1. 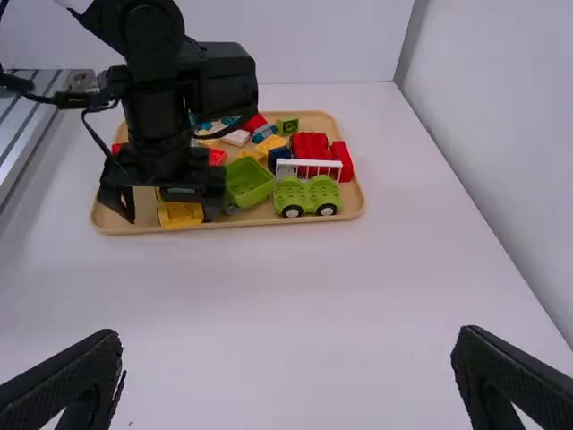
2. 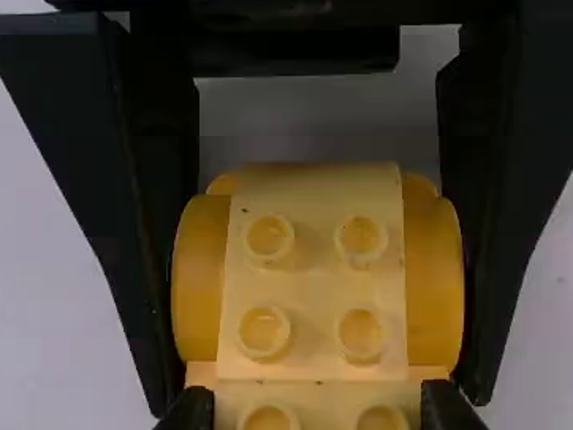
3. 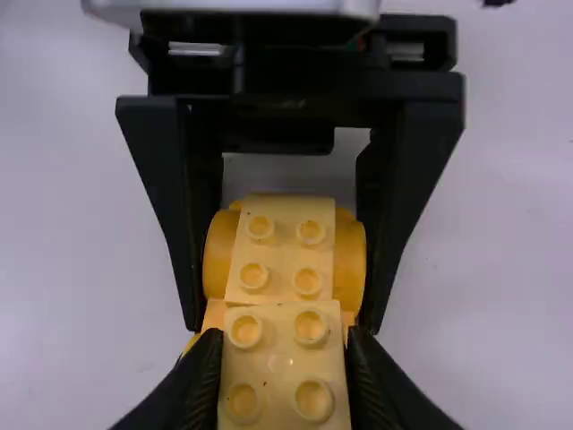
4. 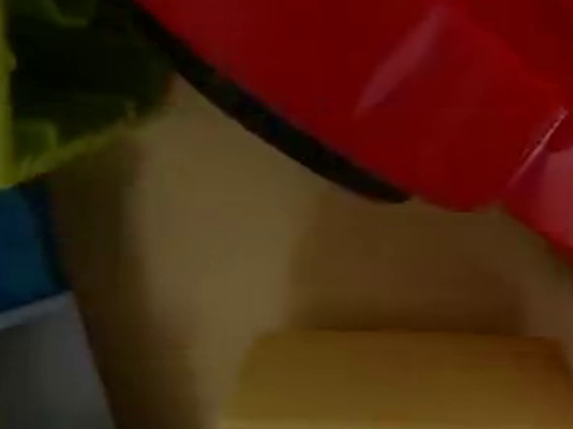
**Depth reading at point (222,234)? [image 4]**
The camera is 8.5 cm from point (222,234).

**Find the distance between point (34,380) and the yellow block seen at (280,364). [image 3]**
~10.6 cm

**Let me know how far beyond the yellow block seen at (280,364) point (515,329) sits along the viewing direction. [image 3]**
Looks like 5.0 cm.

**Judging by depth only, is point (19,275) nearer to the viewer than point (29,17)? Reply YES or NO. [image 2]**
NO

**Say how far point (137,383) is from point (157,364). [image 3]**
Around 0.9 cm, point to point.

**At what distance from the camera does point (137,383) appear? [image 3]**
12.9 cm, roughly.

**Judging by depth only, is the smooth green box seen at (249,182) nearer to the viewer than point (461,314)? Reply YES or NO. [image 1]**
NO

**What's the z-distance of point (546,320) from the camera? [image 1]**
Maybe 41.0 cm.

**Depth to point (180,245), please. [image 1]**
Somewhere near 45.6 cm.

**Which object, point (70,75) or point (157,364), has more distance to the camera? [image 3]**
Point (70,75), by depth.

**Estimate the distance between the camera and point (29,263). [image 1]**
Depth: 42.5 cm.

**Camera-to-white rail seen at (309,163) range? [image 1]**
About 50.9 cm.

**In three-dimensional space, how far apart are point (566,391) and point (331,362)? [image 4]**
Looks like 2.3 cm.

